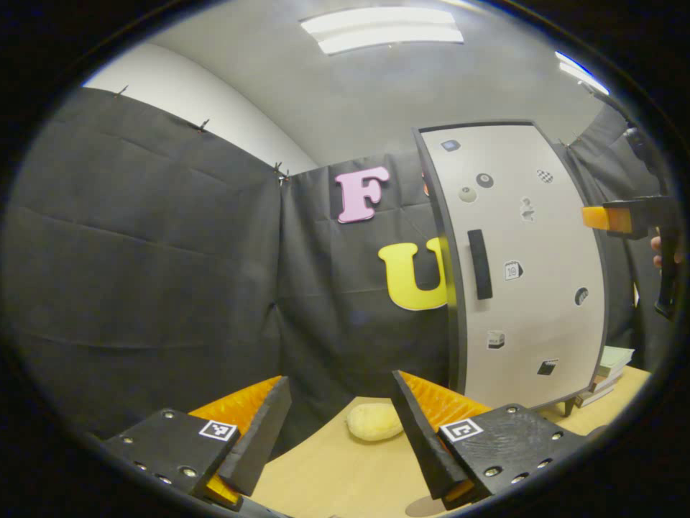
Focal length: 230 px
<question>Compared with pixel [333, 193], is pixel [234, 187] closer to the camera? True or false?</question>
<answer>True.</answer>
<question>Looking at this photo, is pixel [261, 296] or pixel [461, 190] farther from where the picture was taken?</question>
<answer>Pixel [261, 296].</answer>
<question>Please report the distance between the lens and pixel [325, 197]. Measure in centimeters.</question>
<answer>118.8 centimeters.</answer>
